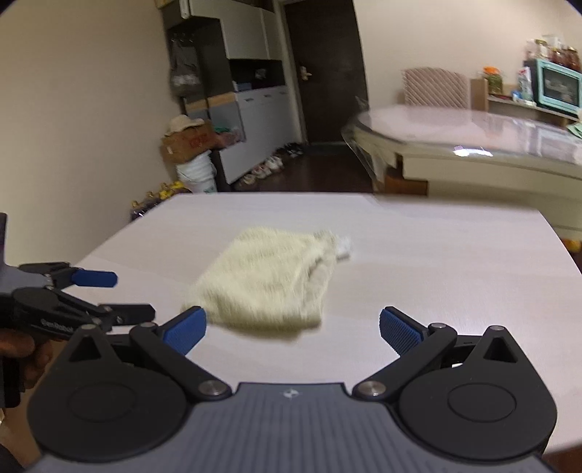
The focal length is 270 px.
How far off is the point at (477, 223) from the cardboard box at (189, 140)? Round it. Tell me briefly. Close to 7 feet.
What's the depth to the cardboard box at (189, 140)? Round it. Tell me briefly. Around 6 feet.
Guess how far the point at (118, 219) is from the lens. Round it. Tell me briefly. Close to 5 feet.
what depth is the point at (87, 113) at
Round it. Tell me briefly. It's roughly 4 feet from the lens.
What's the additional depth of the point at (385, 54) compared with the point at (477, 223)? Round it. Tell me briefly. Estimated 3 feet.
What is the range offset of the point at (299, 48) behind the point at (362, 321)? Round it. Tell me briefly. My estimate is 8 feet.
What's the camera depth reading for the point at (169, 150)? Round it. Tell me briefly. Estimated at 6 feet.
